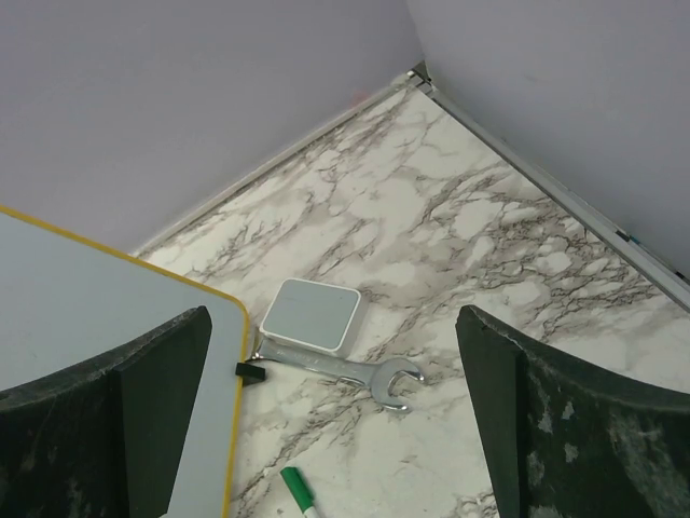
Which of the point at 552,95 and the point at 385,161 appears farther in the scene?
the point at 385,161

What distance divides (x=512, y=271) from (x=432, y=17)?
35.6cm

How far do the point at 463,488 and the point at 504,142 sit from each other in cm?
38.0

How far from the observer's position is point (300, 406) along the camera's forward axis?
412 millimetres

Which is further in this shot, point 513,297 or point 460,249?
point 460,249

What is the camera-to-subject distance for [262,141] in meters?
0.647

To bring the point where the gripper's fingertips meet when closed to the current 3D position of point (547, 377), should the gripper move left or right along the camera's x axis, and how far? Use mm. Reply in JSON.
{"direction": "right", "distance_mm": 47}

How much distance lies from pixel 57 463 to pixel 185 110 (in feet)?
1.902

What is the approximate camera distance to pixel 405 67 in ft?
2.149

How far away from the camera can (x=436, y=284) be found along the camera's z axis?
1.400ft

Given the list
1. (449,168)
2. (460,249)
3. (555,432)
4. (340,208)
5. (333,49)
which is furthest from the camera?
(333,49)

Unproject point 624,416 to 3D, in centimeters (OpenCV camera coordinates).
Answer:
(3.8, 2.1, 5.8)

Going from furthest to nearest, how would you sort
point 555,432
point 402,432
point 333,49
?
point 333,49
point 402,432
point 555,432

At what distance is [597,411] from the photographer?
64mm

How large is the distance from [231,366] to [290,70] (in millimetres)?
409

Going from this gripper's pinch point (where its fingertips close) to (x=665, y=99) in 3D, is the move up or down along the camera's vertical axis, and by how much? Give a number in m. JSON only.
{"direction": "up", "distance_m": 0.131}

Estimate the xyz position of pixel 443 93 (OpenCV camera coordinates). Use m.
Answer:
(0.143, -0.254, 0.633)

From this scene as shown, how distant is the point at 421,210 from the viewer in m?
0.486

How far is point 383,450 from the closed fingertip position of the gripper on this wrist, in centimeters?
25.6

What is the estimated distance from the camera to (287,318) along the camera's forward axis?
449mm

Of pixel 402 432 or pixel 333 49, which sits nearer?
pixel 402 432

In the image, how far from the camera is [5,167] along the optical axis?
532 mm

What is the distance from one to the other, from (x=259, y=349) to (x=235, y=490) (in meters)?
0.138

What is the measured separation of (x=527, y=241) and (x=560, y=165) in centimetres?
10.7

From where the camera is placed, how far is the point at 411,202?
0.500m

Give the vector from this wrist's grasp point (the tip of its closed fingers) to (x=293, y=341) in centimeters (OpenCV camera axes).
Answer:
(-5.0, 6.1, 28.2)

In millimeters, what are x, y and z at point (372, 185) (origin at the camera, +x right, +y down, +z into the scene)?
(31, -98, 540)
